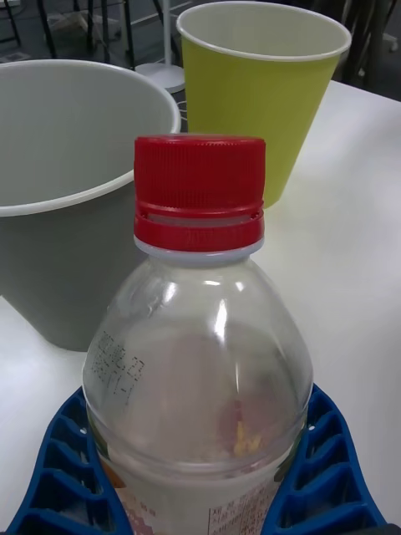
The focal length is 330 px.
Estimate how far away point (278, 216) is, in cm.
51.9
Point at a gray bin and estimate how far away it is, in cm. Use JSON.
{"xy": [68, 210], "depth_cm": 19.1}
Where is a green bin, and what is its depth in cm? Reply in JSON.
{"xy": [260, 93], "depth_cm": 36.3}
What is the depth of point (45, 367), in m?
0.35
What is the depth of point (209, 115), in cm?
40.7
